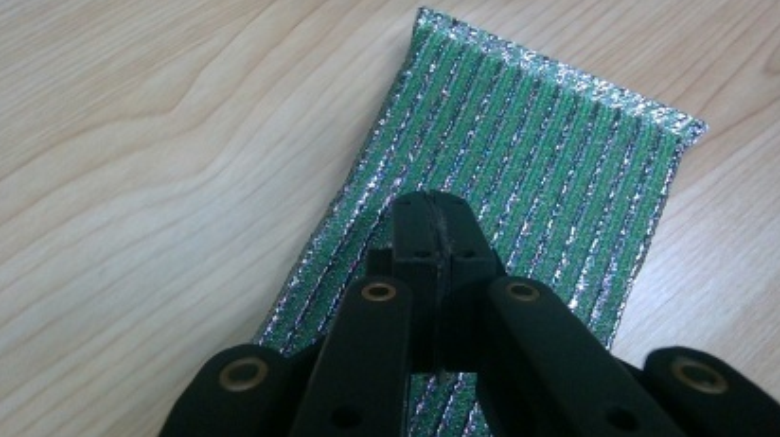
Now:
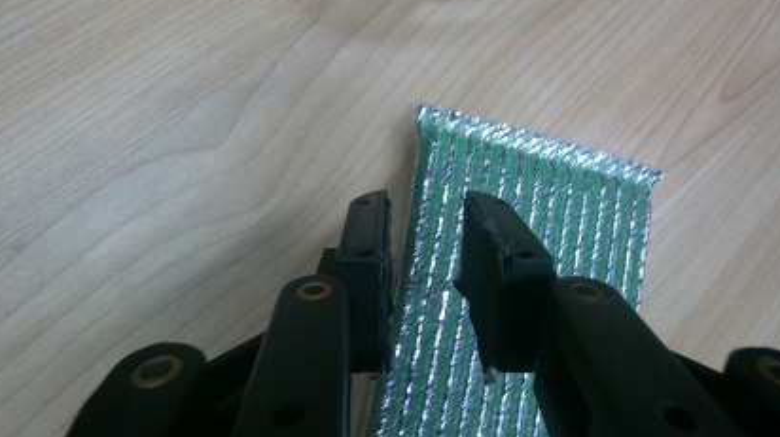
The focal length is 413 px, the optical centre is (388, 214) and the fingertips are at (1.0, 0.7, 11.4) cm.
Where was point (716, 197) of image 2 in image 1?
[753, 194]
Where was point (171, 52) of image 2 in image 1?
[138, 25]
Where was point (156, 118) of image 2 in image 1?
[113, 85]
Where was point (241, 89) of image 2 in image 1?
[198, 59]
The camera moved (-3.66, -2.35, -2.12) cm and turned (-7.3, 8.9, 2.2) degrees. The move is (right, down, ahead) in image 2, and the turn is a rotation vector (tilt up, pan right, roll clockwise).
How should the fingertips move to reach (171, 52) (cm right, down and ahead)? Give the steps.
Same point in image 1: (138, 25)
Lens distortion: small
Corrected for the turn = (138, 25) rotated by (7.3, -8.9, -2.2) degrees = (6, -59)
Shift in x = 6 - 171 = -165 px
Pixels from centre = 6 - 388 = -382 px
Depth = (focal length × move right - pixels from centre × move ahead) / shift = (413 × (-3.66) - (-382) × (-2.12)) / (-165) = (-1511.58 - 809.84) / (-165) = -2321.42 / (-165) = 14.1 cm
Right of the camera = (x - centre x) × depth / focal length = (171 - 388) × 14.1 / 413 = -7.4 cm
Down from the camera = (y - centre y) × depth / focal length = (52 - 214) × 14.1 / 413 = -5.5 cm
From the fingertips = (right, down, depth) - fingertips = (-7.4, -5.5, 14.1) - (1.0, 0.7, 11.4) = (-8.4, -6.2, 2.7) cm
Between the fingers? no
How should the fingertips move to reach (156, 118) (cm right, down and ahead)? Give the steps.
Same point in image 1: (113, 85)
Lens distortion: small
Corrected for the turn = (113, 85) rotated by (7.3, -8.9, -2.2) degrees = (-17, 16)
Shift in x = -17 - 156 = -173 px
Pixels from centre = -17 - 388 = -405 px
Depth = (focal length × move right - pixels from centre × move ahead) / shift = (413 × (-3.66) - (-405) × (-2.12)) / (-173) = (-1511.58 - 858.6) / (-173) = -2370.18 / (-173) = 13.7 cm
Right of the camera = (x - centre x) × depth / focal length = (156 - 388) × 13.7 / 413 = -7.7 cm
Down from the camera = (y - centre y) × depth / focal length = (118 - 214) × 13.7 / 413 = -3.2 cm
From the fingertips = (right, down, depth) - fingertips = (-7.7, -3.2, 13.7) - (1.0, 0.7, 11.4) = (-8.7, -3.9, 2.3) cm
Between the fingers? no
